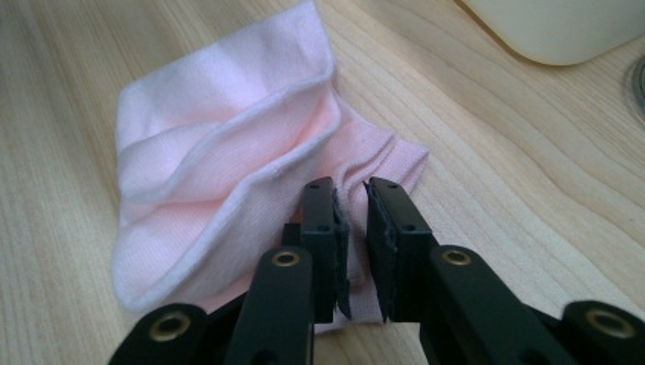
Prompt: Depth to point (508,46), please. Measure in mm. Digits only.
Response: 155

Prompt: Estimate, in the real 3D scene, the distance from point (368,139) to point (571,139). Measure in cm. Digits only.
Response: 8.9

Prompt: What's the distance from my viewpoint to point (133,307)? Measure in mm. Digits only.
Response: 87

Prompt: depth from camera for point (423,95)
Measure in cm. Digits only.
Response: 14.3

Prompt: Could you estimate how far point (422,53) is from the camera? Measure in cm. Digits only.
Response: 15.3

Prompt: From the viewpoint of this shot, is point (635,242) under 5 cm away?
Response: No

